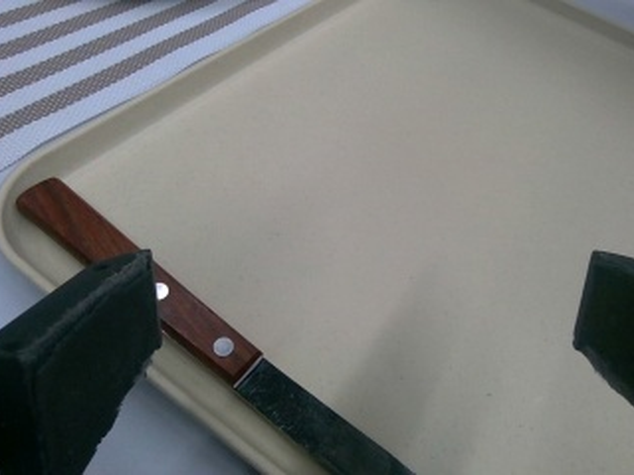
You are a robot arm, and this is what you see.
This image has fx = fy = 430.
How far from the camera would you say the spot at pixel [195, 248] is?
Approximately 159mm.
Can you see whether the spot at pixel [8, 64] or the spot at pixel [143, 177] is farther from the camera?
I'd go with the spot at pixel [8, 64].
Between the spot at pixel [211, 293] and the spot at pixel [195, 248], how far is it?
Around 20mm.
